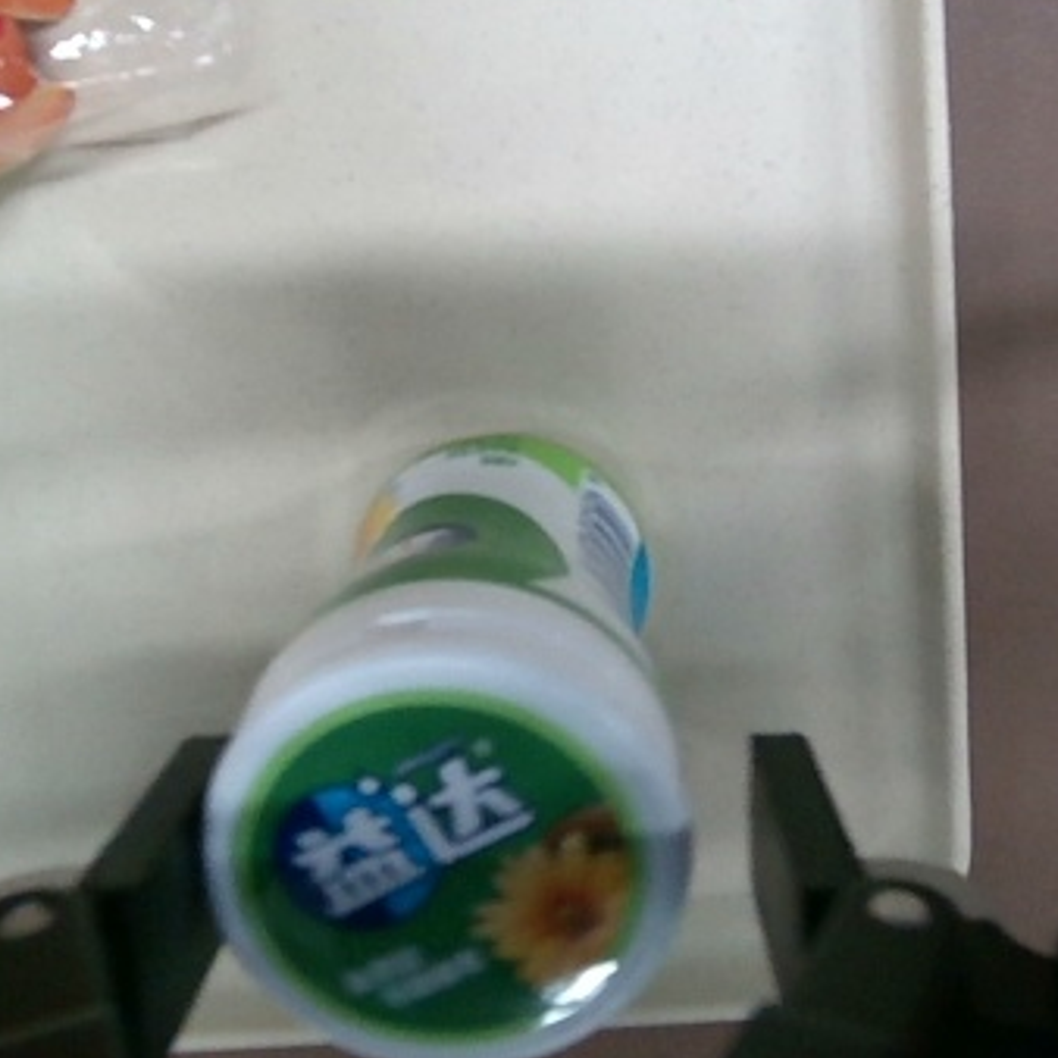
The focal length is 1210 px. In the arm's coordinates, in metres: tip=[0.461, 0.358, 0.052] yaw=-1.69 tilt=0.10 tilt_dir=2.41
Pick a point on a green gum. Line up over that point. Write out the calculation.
Green gum: pixel (455, 865)
Going straight down, the gripper lands at: (504, 772)
Offset right in the image ≈ -0.002 m
Offset up in the image ≈ 0.005 m (as if seen from straight overhead; perspective puts the point's pixel below the landing spot)
Image right, in the arm's axes = (cos(yaw), sin(yaw)) = (cos(-1.69), sin(-1.69)) = (-0.119, -0.993)
Image up, in the arm's axes = (-sin(yaw), cos(yaw)) = (0.993, -0.119)
Move = offset right × image right + offset up × image up = -0.002 × (-0.119, -0.993) + 0.005 × (0.993, -0.119) = (0.005, 0.001) m
Goal = tip + move = (0.461, 0.358) + (0.005, 0.001) = (0.466, 0.359) m
Length of the move = √(0.005² + 0.001²) = 0.005 m
Lined up to begin with (within 0.02 m)? 0.005 < 0.02, so yes
